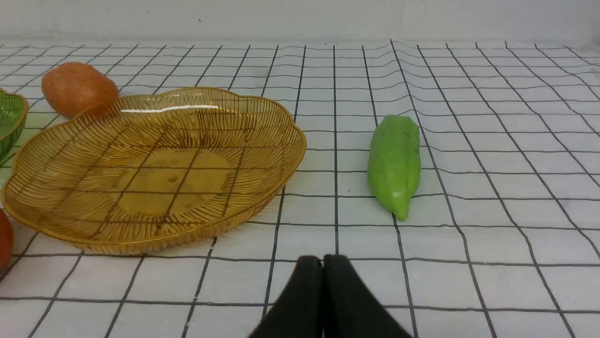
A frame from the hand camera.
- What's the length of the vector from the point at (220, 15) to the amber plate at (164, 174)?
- 41.4 cm.
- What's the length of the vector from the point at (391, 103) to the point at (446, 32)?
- 26.3 cm.
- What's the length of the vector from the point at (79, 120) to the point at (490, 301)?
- 40.2 cm.
